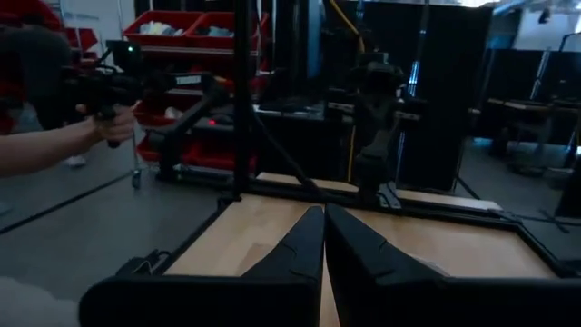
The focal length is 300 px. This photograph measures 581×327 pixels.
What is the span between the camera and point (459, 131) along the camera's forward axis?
8.791 feet

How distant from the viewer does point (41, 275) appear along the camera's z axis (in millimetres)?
1692

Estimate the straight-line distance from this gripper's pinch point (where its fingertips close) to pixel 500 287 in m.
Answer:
0.077

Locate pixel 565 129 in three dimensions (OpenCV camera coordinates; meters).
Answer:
(3.800, -0.504, 4.093)

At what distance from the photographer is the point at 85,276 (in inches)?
66.97

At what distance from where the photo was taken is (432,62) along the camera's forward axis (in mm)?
2576

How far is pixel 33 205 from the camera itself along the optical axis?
2.408m

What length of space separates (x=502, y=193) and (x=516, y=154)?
4.628 ft

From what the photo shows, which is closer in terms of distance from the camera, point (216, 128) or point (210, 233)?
point (210, 233)

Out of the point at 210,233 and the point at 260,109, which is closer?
the point at 210,233

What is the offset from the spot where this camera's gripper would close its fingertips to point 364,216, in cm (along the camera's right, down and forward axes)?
(17.1, 11.1, 64.4)

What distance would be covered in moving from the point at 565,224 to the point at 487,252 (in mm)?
3013

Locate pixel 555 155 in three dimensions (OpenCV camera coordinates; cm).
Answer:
(369.3, -13.8, 412.7)

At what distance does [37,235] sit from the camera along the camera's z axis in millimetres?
2042

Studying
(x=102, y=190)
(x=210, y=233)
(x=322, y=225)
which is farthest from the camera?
(x=102, y=190)

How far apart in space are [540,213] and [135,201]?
12.763ft

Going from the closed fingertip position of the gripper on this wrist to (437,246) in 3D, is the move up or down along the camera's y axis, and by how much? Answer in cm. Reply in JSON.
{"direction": "down", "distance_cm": 15.8}

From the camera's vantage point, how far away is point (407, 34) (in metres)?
2.554

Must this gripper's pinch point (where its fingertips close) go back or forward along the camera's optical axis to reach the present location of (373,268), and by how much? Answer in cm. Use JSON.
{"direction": "back", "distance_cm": 4.9}

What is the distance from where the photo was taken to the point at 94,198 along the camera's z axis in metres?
2.607

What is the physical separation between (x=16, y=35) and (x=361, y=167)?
307.8cm

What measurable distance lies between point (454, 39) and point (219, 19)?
2.014 meters

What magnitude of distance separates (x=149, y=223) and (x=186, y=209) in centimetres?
33.2

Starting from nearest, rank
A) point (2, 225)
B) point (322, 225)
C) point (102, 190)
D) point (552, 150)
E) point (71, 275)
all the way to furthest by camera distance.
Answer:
point (322, 225) → point (71, 275) → point (2, 225) → point (102, 190) → point (552, 150)

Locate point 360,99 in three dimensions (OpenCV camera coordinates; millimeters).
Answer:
(124, -120, 540)

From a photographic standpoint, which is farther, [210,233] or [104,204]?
[104,204]

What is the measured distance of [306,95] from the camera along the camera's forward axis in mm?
1510
